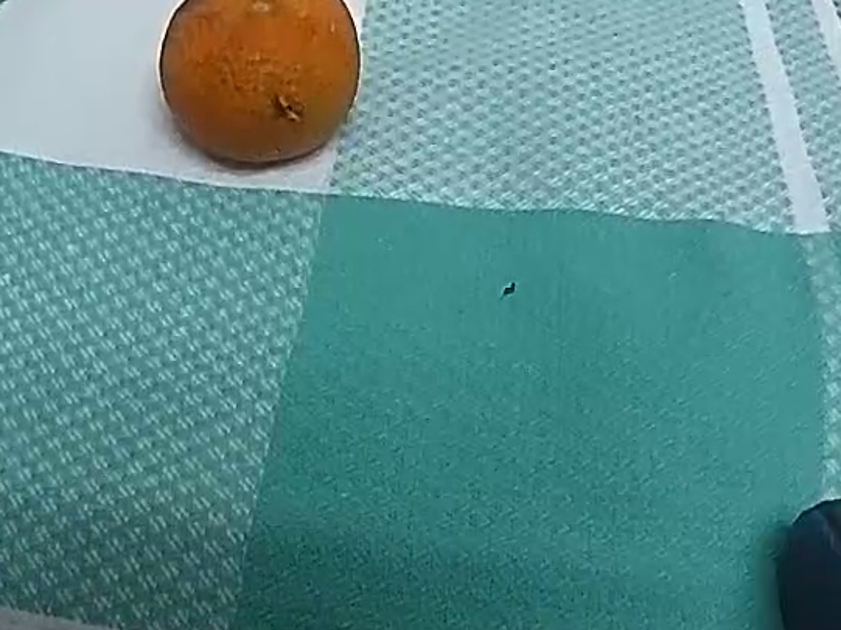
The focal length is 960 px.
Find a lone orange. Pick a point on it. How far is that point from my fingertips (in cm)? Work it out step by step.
Where the fingertips would meet: at (378, 499), depth ≈ 12.9 cm
Lone orange: at (260, 66), depth ≈ 14.0 cm
Ahead = object depth − fingertip depth = 14.0 − 12.9 = 1.1 cm
Right of the fingertips ≈ -1.7 cm
Down from the fingertips ≈ -6.2 cm
Total distance = √(ahead² + right² + down²) = √(1.1² + (-1.7)² + (-6.2)²) = 6.5 cm
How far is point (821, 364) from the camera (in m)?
0.13
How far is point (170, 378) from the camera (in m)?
0.13
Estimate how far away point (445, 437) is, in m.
0.12
